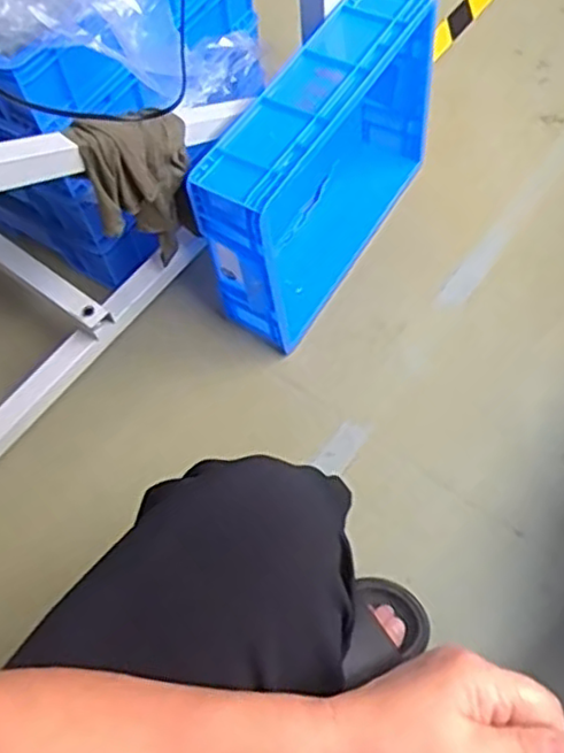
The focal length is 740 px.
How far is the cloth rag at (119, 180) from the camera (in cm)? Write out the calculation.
Endpoints: (165, 115), (165, 266)
Real size ≈ 16.6 cm
Size in the image = 266 − 115 = 151 px
Distance from the camera = focal length × real size ÷ size in the image = 740 × 16.6 ÷ 151 = 81.4 cm
